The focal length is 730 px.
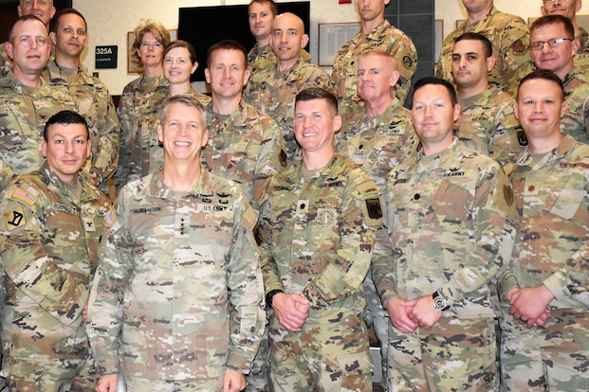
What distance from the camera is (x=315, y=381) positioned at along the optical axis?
3027 millimetres

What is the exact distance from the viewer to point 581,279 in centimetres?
301

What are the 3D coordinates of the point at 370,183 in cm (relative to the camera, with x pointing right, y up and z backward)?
(32, 5, -315)

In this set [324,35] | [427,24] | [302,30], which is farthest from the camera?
[324,35]

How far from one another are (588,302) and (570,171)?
1.80 feet

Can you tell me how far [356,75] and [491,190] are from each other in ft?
5.68

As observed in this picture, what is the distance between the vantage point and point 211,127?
382 cm

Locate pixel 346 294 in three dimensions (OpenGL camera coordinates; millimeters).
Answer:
(211, -408, -3035)

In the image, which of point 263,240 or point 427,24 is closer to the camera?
point 263,240

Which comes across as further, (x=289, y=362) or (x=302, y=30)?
(x=302, y=30)

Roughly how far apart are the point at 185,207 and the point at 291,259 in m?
0.60

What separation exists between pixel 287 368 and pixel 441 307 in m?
0.68

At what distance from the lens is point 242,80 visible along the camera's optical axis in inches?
151

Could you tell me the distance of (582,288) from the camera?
3011 mm

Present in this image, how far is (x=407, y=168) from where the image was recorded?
3293 millimetres

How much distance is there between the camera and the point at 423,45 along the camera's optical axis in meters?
6.52

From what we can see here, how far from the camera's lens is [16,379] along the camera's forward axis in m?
2.88

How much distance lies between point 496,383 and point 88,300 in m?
1.69

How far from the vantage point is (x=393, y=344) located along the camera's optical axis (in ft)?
10.1

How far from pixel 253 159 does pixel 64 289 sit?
120 centimetres

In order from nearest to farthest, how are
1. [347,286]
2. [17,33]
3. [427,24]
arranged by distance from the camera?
[347,286] → [17,33] → [427,24]

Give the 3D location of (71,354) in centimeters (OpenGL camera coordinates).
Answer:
(-93, -67, -297)

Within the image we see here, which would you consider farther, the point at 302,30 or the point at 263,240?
the point at 302,30
